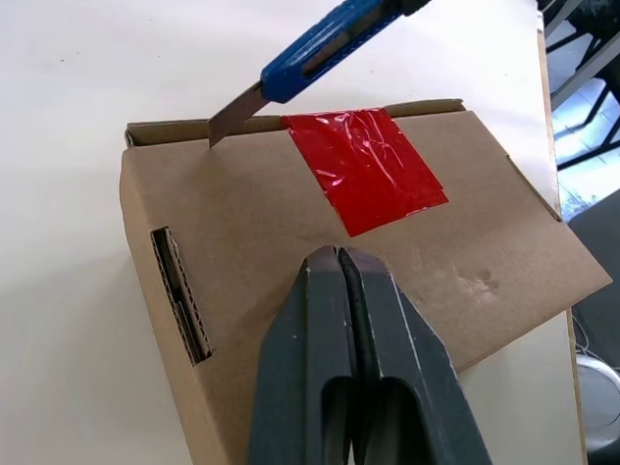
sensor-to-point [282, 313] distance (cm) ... 8.0
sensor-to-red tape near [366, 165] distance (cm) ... 13.2
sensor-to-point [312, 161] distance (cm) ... 12.5
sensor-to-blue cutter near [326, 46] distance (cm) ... 9.4
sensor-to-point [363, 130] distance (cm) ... 14.1
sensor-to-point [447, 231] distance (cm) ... 12.6
